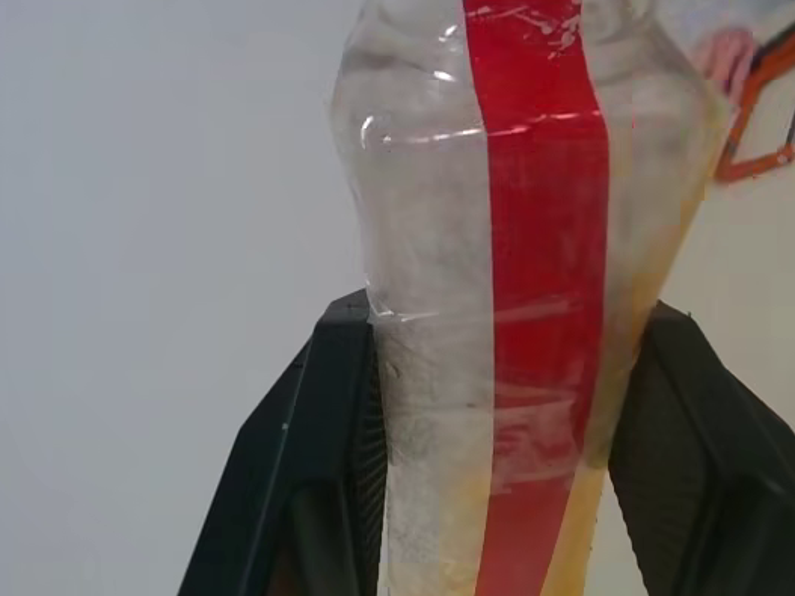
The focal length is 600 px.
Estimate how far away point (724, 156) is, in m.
0.53
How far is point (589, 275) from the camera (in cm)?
6.7
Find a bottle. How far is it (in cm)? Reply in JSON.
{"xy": [527, 135], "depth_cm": 6.1}
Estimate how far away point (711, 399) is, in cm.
6.6
